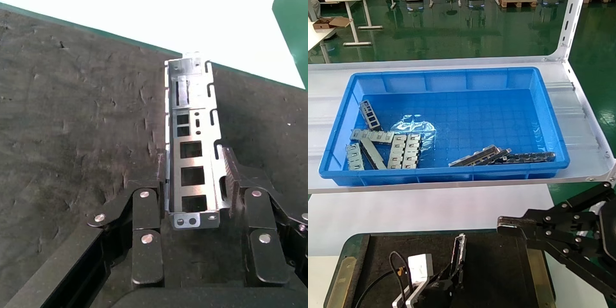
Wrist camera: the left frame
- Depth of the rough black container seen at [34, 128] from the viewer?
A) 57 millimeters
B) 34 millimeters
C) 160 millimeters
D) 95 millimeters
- C
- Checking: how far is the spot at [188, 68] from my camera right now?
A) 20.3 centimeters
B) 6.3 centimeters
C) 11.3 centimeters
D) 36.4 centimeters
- A
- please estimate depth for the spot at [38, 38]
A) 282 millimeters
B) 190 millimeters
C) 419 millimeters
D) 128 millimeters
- B
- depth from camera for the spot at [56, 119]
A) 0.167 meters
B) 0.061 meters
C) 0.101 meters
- A
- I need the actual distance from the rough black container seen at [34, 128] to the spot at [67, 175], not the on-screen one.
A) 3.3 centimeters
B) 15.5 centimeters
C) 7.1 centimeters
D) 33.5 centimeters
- A
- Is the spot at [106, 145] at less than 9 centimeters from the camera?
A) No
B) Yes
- A
